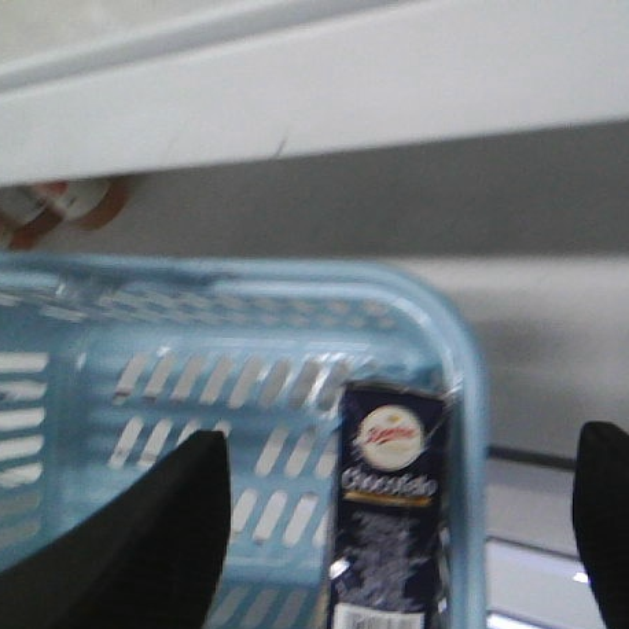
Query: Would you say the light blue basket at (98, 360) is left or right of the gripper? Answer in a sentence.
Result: The light blue basket at (98, 360) is positioned to the gripper's left.
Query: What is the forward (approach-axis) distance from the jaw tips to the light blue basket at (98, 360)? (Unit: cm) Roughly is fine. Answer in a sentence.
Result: The fingertips would come level with the light blue basket at (98, 360) after a forward move of 27 centimetres.
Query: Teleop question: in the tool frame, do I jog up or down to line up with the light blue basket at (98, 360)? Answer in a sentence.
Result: In the gripper's own frame, pointing straight at the light blue basket at (98, 360) requires the gripper to move down.
